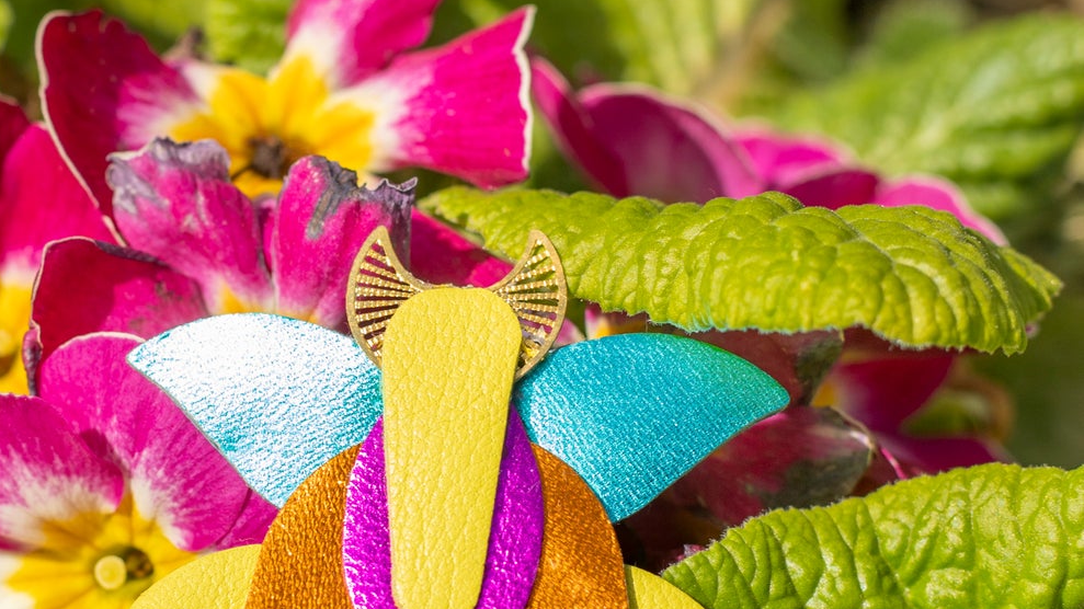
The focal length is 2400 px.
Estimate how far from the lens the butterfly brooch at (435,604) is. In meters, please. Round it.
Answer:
0.22 m.
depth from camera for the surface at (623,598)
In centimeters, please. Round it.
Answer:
22 cm.
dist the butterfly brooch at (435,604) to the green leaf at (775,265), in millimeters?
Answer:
43 mm.
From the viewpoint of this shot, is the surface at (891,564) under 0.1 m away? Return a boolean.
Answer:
False
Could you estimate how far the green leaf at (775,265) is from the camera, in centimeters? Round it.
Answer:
21 cm.
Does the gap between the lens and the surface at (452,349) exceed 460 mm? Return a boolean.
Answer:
False
